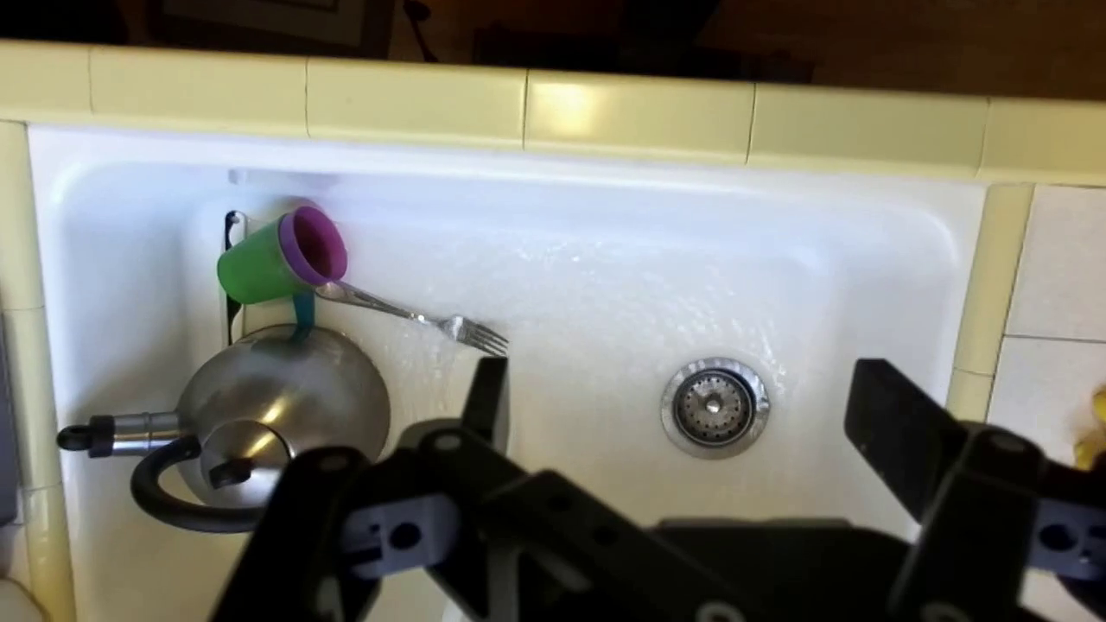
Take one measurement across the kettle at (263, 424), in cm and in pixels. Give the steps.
Physical size ≈ 23.5 cm
Edges: (131, 492), (375, 367)
Size in the image = sqrt((375 - 131)^2 + (492 - 367)^2) = 274 px
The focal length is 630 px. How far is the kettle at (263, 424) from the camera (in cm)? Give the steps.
Depth = focal length * physical size / size in the image = 630 * 23.5 / 274 = 54.0 cm
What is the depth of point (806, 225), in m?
0.602
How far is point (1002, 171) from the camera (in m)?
0.435
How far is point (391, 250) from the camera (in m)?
0.647
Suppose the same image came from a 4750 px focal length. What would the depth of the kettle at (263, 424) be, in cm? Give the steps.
Depth = focal length * physical size / size in the image = 4750 * 23.5 / 274 = 407.4 cm
